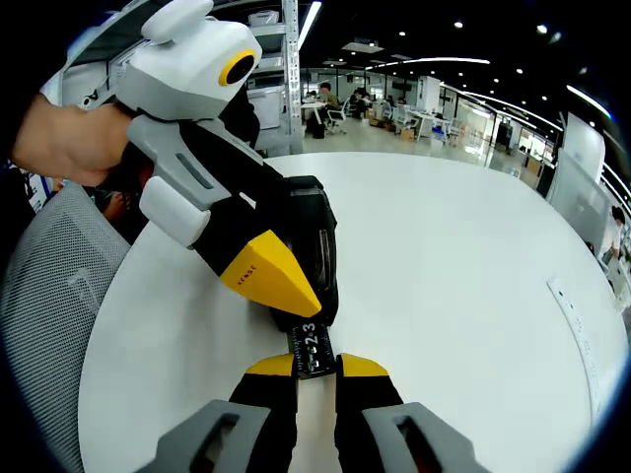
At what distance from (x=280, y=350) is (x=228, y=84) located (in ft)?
0.553

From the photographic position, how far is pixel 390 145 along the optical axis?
319.9 centimetres

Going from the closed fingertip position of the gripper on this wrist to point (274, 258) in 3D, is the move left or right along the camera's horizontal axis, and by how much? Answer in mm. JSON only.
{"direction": "left", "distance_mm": 22}

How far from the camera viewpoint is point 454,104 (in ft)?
11.053

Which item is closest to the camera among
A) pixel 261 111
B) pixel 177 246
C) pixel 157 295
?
pixel 157 295

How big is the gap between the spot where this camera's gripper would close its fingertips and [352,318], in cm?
3.2

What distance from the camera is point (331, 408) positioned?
0.099 m

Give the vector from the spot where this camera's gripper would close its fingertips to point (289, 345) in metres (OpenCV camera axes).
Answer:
(-0.023, 0.000, 0.004)

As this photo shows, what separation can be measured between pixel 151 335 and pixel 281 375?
0.434 ft

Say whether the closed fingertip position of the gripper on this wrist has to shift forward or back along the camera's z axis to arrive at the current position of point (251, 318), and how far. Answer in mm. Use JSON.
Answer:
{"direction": "forward", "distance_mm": 19}

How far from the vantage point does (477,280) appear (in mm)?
166

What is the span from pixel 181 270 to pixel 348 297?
0.537 feet

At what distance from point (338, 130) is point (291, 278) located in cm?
442.3

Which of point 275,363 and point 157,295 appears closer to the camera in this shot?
point 275,363

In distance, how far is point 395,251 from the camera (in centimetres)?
19.6

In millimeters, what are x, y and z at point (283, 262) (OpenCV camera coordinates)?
(-15, 4, 88)

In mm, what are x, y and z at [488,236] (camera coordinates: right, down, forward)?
(239, -23, 220)

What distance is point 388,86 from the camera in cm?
398.4

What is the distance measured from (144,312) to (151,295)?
0.070 feet

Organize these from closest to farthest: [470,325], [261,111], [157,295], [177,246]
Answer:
1. [470,325]
2. [157,295]
3. [177,246]
4. [261,111]

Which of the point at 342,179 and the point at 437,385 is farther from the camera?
the point at 342,179

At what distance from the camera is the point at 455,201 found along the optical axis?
0.935 ft

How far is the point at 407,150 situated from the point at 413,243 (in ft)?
11.937

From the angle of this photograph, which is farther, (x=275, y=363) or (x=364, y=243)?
(x=364, y=243)

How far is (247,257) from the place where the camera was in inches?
3.12

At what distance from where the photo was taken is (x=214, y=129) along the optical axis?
11.8cm

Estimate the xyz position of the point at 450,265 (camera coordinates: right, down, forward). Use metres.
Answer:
(0.134, 0.013, 0.182)
